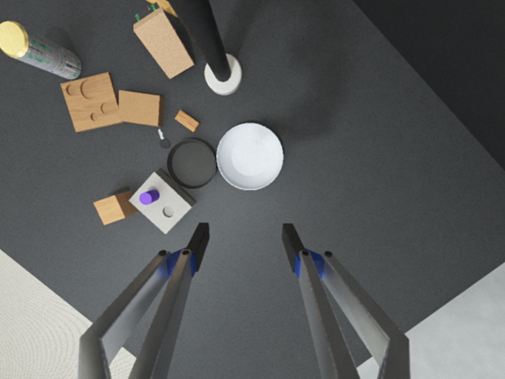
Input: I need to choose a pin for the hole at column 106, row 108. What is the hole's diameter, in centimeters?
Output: 2.9 centimeters
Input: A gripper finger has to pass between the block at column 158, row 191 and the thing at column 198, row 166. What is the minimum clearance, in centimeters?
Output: 1.1 centimeters
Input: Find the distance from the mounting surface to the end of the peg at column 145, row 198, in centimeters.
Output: 3.9 centimeters
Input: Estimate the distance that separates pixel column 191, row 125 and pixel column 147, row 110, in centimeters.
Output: 11.6 centimeters
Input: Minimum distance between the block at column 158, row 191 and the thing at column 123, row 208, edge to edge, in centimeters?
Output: 0.8 centimeters
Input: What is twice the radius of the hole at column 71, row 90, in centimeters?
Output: 2.8 centimeters
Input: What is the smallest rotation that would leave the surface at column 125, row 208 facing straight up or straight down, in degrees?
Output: 89 deg
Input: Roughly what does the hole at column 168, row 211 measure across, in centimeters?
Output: 3.2 centimeters
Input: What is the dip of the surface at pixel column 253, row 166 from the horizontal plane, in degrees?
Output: 0 deg
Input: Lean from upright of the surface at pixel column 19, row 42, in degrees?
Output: 89 deg
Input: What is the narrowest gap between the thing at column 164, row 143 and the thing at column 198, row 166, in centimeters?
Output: 2.0 centimeters
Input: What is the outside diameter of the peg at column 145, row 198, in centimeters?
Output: 3.2 centimeters
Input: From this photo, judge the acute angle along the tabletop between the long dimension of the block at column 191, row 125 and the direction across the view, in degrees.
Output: 35 deg
